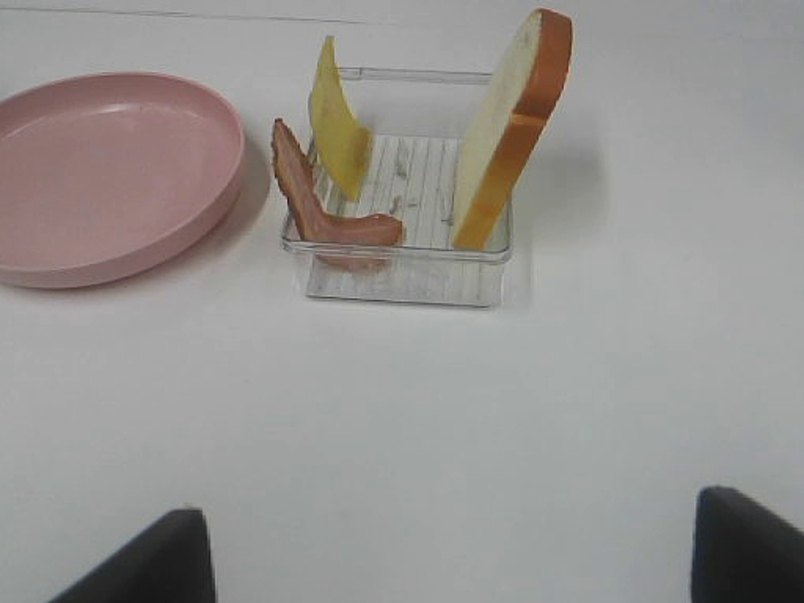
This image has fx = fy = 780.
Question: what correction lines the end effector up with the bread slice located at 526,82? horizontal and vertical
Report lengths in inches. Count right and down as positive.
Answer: +2.1, -2.1

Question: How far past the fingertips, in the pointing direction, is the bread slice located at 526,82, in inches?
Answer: 13.5

